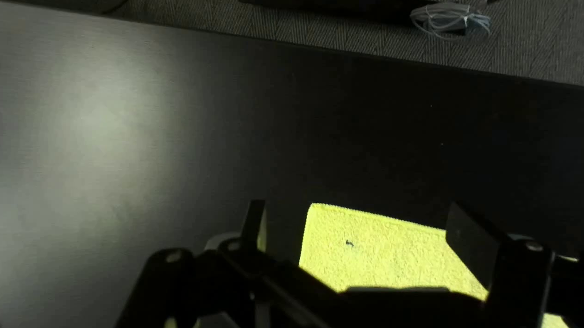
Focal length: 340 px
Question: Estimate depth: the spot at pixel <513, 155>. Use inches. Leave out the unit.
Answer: 12.3

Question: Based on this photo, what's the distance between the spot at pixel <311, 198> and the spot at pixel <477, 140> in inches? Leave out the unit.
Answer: 6.4

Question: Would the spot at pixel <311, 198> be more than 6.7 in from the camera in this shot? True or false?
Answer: true

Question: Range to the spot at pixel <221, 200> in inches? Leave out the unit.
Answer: 13.7

